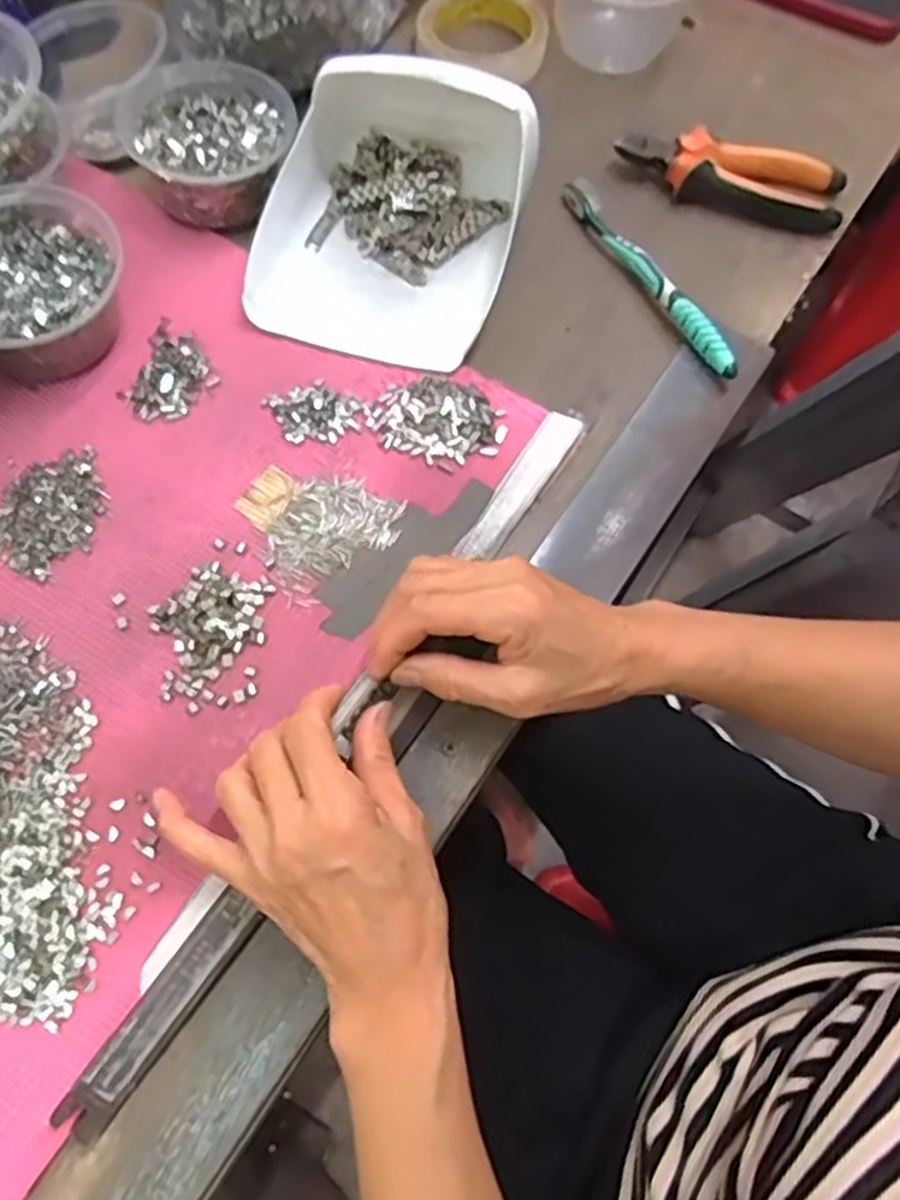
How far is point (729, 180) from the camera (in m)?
0.530
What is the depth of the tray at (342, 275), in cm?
48.9
